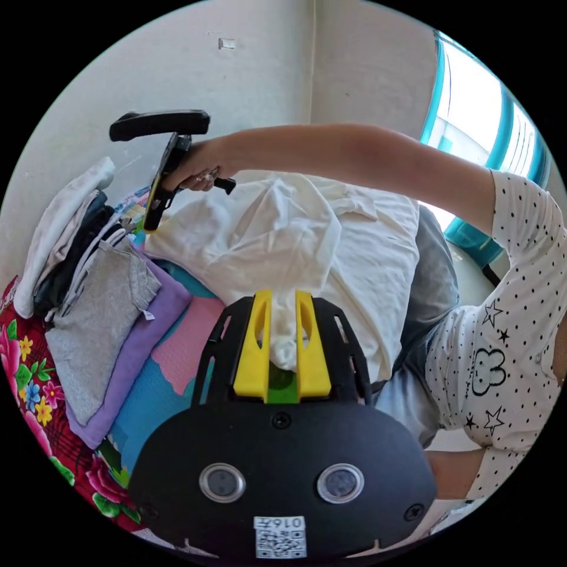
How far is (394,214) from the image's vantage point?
1.139 ft

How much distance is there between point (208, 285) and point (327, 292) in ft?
0.62

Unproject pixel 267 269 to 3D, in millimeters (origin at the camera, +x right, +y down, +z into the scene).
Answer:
(-24, -26, 237)

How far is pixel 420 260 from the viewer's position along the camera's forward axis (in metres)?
0.41

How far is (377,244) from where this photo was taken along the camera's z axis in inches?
11.48

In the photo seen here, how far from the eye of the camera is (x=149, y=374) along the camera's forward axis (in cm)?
19.0

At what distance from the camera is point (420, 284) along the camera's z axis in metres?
0.42

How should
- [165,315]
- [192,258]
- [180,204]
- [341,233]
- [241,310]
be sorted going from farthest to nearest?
[180,204], [341,233], [192,258], [165,315], [241,310]

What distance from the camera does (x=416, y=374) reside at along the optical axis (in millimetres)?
345

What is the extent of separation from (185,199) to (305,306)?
48.1cm

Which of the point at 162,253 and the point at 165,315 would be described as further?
the point at 162,253

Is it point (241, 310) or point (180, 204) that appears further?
point (180, 204)

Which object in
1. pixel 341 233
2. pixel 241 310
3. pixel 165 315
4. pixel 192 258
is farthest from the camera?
pixel 341 233

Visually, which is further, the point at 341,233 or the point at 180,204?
the point at 180,204

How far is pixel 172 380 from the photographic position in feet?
0.63

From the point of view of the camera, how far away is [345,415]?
0.147ft

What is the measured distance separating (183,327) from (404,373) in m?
0.56

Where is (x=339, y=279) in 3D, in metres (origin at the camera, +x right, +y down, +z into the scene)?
(0.088, -0.014, 0.260)

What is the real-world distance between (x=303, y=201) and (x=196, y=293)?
0.26 meters

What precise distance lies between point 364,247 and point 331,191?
16.5 cm

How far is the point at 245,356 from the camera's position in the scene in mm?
73

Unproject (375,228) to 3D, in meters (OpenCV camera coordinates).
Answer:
(0.192, -0.125, 0.309)

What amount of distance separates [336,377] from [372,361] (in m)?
0.20
